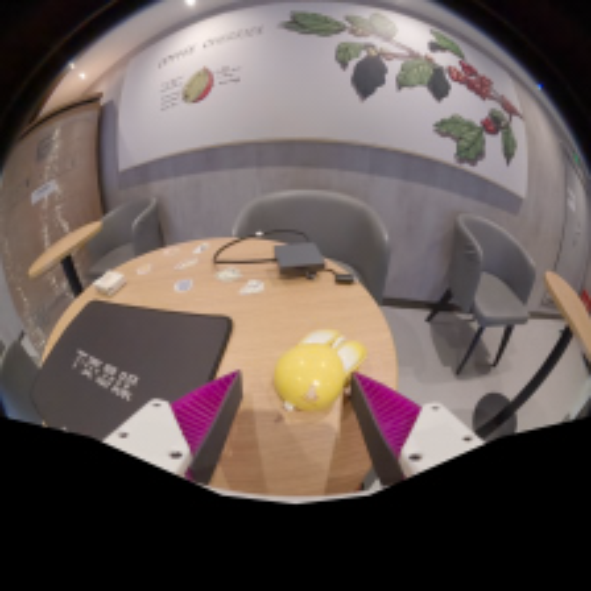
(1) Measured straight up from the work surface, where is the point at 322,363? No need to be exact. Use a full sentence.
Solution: Measured up from the work surface, the point at 322,363 is at 0.04 metres.
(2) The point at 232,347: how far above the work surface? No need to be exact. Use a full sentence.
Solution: The point at 232,347 is 0.00 metres above the work surface.
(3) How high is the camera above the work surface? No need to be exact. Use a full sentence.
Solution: The lens's height over the work surface is 0.19 metres.
